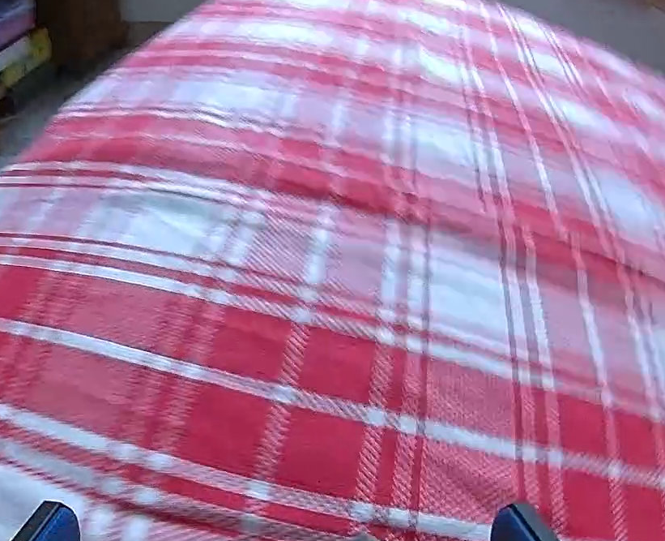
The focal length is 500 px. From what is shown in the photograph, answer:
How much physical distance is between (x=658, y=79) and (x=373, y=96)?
31.03 inches

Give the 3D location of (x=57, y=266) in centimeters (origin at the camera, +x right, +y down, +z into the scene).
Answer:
(-14.3, -0.7, 23.4)

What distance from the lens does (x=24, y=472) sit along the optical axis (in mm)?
157

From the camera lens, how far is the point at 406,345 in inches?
9.18

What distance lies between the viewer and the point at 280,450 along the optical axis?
0.608 ft

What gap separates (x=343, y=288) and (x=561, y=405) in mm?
126

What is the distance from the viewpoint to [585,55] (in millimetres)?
724

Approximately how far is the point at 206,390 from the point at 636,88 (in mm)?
822

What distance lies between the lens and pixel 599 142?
462mm

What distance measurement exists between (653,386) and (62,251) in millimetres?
344

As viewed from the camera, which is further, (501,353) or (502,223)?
(502,223)

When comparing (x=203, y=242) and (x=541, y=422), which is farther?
(x=203, y=242)

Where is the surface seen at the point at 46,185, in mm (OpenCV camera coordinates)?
(-181, -62, 282)

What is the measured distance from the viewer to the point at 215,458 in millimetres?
178

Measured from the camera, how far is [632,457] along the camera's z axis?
211 mm

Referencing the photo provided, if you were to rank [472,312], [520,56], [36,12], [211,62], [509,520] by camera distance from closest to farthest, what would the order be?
[509,520]
[472,312]
[211,62]
[520,56]
[36,12]

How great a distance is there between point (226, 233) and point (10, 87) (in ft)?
5.134

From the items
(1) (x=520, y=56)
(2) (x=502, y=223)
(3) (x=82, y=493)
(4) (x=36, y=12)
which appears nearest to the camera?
(3) (x=82, y=493)

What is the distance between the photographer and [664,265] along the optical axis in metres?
0.333

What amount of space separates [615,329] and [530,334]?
0.230 feet

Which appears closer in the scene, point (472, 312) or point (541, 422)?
point (541, 422)

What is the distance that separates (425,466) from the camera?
0.627ft

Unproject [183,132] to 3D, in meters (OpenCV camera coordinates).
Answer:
(-0.102, -0.101, 0.335)
